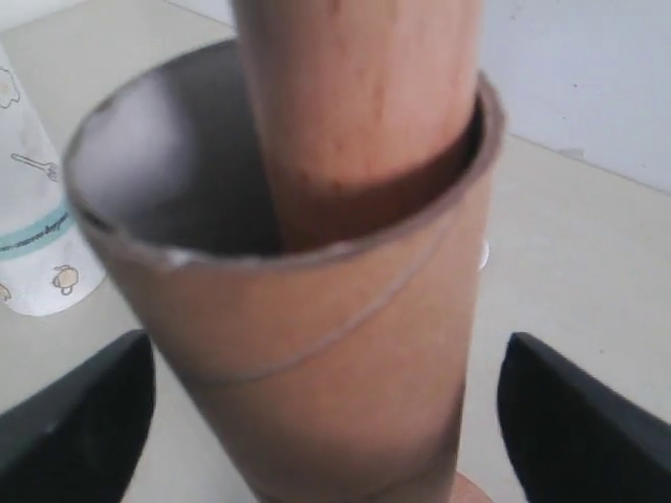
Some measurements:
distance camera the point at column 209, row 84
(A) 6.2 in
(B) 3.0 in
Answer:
(B) 3.0 in
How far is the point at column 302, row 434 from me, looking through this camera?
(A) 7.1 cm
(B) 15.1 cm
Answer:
(A) 7.1 cm
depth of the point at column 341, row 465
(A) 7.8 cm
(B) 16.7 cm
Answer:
(A) 7.8 cm
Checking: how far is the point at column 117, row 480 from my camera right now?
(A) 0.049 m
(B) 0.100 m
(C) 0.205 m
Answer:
(B) 0.100 m
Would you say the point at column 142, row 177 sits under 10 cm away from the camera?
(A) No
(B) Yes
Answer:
(B) Yes
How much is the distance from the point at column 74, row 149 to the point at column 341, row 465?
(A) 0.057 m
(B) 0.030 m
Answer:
(A) 0.057 m
